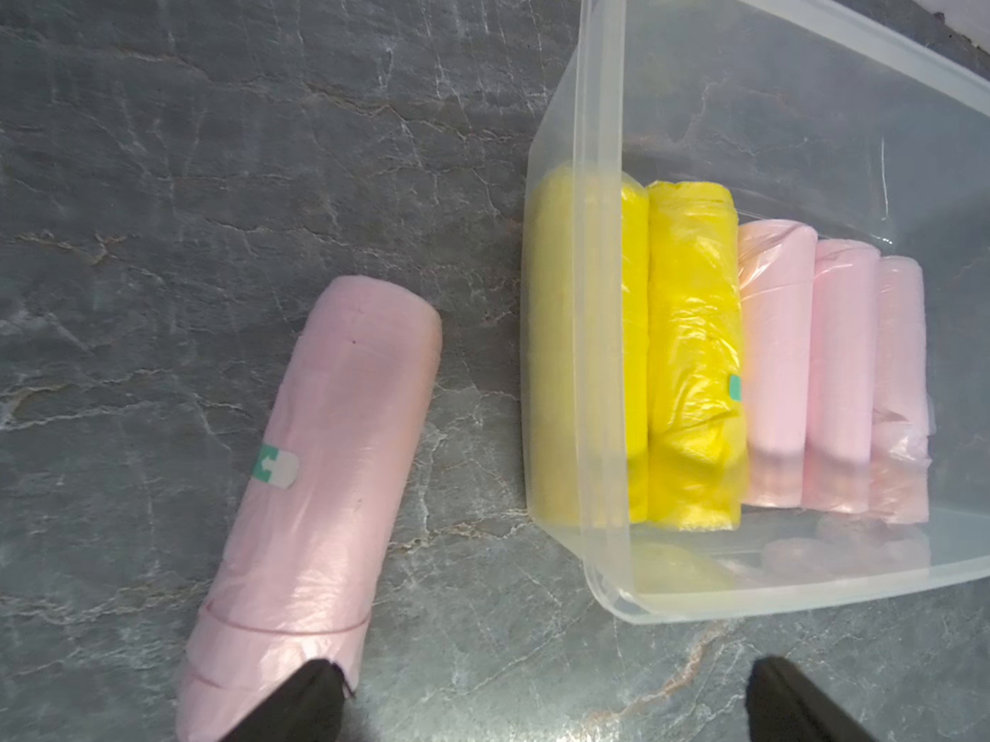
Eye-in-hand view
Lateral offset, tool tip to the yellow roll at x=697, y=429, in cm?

6.6cm right

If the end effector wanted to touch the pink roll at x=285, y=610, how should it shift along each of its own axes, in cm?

7.3cm left, then 2.2cm down, then 3.7cm forward

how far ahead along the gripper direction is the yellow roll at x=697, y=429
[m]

0.108m

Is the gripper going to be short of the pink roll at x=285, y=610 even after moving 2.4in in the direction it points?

nope

